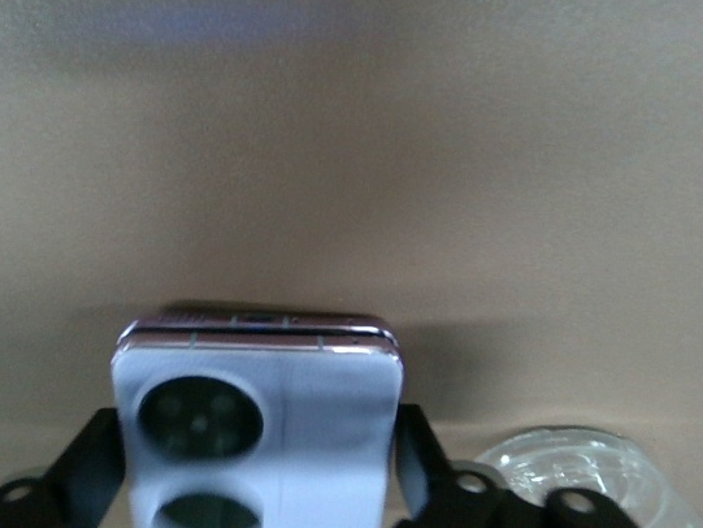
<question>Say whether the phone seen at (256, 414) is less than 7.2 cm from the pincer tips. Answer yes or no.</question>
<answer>yes</answer>
